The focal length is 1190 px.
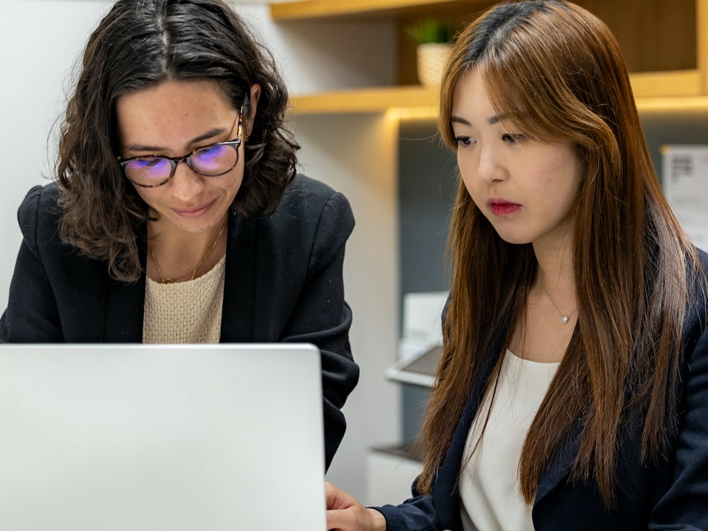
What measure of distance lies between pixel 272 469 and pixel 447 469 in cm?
51

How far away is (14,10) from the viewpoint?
3.26 metres

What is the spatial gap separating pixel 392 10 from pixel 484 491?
89.8 inches

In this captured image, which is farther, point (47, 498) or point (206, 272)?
point (206, 272)

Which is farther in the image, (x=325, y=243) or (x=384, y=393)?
(x=384, y=393)

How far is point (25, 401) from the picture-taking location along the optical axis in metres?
1.02

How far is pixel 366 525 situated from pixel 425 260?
247cm

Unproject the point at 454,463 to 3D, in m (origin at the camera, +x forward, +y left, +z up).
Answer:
(1.47, -0.12, -0.24)

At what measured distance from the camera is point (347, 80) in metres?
3.81

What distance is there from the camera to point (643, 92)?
102 inches

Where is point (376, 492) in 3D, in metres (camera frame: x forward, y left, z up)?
(3.50, -0.06, -0.66)

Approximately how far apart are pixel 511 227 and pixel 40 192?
2.14ft

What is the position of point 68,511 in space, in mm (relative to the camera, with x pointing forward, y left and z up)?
(1045, 252, -217)

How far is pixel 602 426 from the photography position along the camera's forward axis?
4.27 feet

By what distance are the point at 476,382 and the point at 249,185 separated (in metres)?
0.40

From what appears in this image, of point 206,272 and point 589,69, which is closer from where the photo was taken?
point 589,69

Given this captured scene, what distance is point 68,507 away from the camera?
3.43ft

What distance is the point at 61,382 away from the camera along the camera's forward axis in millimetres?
1014

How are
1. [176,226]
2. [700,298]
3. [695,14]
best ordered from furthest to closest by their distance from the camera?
[695,14], [176,226], [700,298]

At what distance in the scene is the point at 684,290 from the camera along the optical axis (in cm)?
132

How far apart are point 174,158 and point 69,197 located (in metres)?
0.18

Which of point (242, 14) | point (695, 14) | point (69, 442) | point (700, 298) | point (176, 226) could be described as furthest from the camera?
point (242, 14)

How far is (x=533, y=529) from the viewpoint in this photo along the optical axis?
4.53ft
